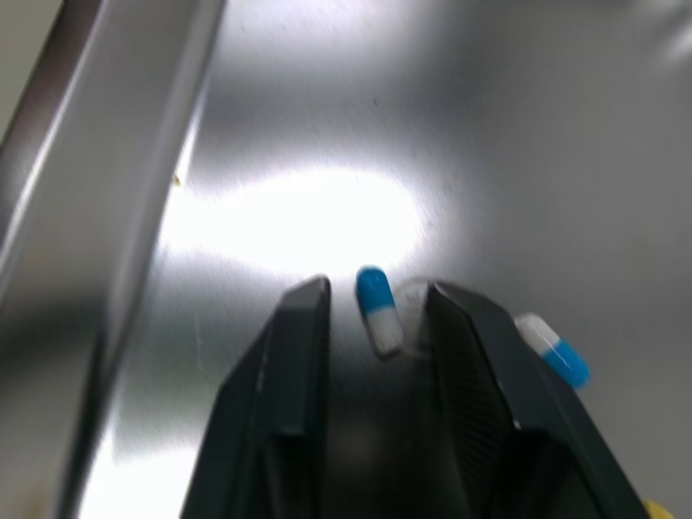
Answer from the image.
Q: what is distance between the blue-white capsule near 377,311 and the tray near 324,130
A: 5.6 cm.
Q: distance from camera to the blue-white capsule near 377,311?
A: 9.9 cm.
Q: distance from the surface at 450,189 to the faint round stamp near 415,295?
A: 3.3 cm.
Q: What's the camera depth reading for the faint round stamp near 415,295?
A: 10.8 cm.
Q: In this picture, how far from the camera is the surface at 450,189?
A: 11.8 cm.
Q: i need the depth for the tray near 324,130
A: 12.1 cm.
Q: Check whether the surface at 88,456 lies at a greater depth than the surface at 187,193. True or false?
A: False.
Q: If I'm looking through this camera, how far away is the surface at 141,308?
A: 10.1 cm.
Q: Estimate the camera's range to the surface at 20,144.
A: 10.9 cm.
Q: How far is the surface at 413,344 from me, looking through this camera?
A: 10.4 cm.
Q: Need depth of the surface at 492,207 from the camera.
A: 11.8 cm.
